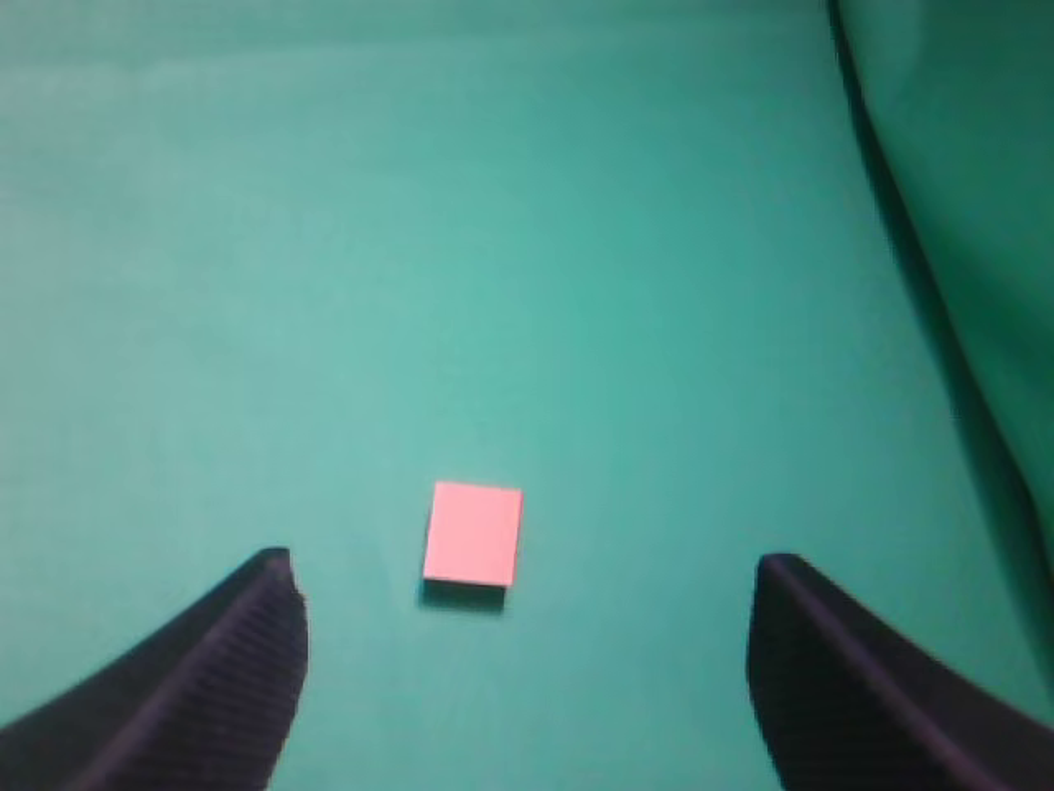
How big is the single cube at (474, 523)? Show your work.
True size ≈ 3.2 cm
Endpoints: (468, 583), (479, 485)
Size in pixels = sqrt((479 - 468)^2 + (583 - 485)^2) = 99 px
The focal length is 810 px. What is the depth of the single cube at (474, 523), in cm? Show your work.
Depth = focal length * true size / size in pixels = 810 * 3.2 / 99 = 26.2 cm
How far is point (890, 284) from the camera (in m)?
0.327
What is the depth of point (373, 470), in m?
0.290
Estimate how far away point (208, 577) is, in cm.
27.7
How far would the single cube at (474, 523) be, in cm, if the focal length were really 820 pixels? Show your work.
Depth = focal length * true size / size in pixels = 820 * 3.2 / 99 = 26.5 cm
